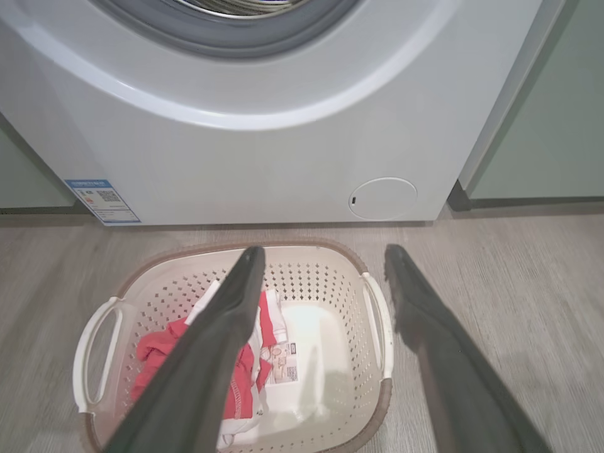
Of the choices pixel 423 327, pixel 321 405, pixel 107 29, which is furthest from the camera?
pixel 321 405

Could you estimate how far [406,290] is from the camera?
0.268 ft

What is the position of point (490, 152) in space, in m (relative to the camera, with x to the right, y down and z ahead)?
(0.272, -0.107, 0.418)

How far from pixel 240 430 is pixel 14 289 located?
48.8cm

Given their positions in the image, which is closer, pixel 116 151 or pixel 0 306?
pixel 116 151

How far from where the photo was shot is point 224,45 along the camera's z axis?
32.7cm

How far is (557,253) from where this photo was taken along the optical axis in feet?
1.71

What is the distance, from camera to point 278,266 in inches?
16.93

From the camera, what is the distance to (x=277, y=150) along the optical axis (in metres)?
0.42

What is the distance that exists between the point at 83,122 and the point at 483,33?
0.46 m

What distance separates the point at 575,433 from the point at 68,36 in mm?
763

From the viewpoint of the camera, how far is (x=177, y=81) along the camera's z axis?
361mm

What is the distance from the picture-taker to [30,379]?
47.2cm

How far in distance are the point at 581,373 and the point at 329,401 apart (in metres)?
0.37

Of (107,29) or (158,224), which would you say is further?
(158,224)

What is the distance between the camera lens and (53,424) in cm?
43.3

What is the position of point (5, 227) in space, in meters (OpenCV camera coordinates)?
(-0.590, 0.002, 0.655)

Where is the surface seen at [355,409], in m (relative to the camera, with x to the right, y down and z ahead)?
(0.063, 0.213, 0.360)

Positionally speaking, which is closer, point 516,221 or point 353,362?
point 353,362

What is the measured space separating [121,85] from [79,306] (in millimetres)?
372

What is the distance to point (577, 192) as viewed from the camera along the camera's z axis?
478 mm

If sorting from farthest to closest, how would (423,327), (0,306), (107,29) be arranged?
(0,306) > (107,29) > (423,327)

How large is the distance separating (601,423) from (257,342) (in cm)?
47.8
